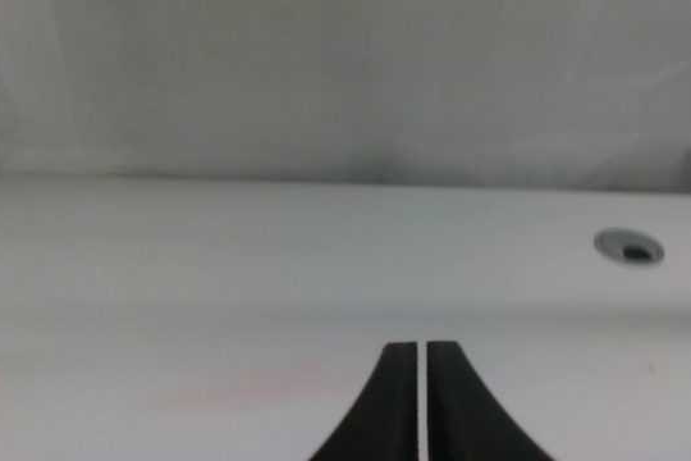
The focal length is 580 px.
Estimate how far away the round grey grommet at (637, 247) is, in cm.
47.2
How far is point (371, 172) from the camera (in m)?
0.598
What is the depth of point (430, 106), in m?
0.568
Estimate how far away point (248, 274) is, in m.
0.436
